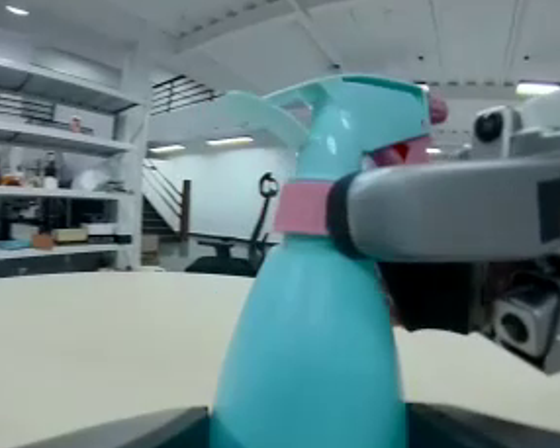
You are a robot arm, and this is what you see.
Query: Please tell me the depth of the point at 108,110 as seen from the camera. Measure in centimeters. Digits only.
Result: 257.7
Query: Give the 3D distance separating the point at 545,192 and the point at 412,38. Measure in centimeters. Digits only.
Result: 344.1
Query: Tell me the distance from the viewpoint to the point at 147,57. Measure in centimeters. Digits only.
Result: 288.4
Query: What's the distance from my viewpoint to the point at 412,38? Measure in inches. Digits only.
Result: 104.4
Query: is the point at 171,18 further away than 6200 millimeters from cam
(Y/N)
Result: N
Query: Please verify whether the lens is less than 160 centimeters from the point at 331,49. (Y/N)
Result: N
